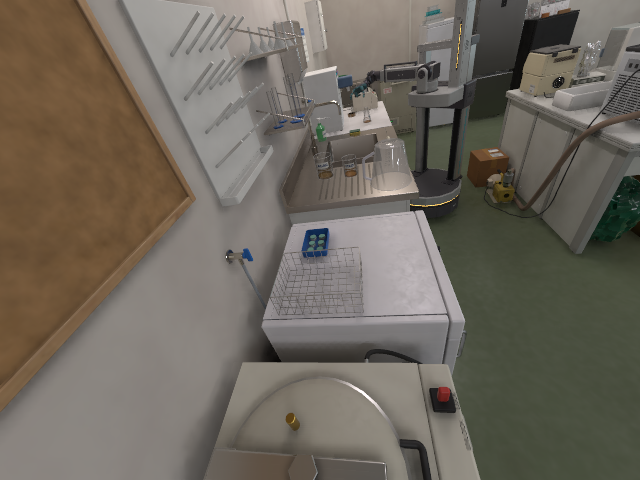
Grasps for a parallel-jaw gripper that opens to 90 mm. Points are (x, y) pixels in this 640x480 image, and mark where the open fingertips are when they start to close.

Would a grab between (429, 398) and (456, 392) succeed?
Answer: Yes

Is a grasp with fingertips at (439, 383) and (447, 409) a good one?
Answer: Yes

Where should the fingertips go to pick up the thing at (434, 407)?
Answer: [[428, 387], [459, 403]]

